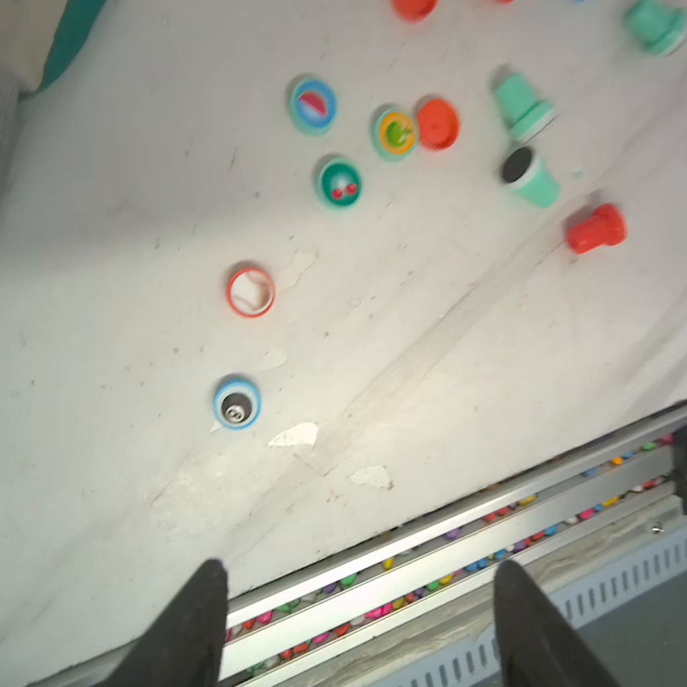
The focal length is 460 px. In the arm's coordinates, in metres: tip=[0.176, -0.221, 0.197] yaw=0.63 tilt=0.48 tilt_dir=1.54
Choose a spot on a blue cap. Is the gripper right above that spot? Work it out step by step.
Blue cap: at (236, 401)
Spot straight below the gripper: (273, 393)
Error right in the picture ≈ -0.021 m
Error up in the picture ≈ -0.002 m
Picture right, in the arm's axes = (cos(yaw), sin(yaw)) = (cos(0.63), sin(0.63)) = (0.808, 0.589)
Picture up, in the arm's axes = (-sin(yaw), cos(yaw)) = (-0.589, 0.808)
Move = error right × picture right + error up × picture up = -0.021 × (0.808, 0.589) + (-0.002) × (-0.589, 0.808) = (-0.016, -0.014) m
New position = tip + move = (0.176, -0.221) + (-0.016, -0.014) = (0.160, -0.235) m
Distance to move = √((-0.016)² + (-0.014)²) = 0.021 m
Lined up (within 0.02 m)? 0.021 ≥ 0.02, so no
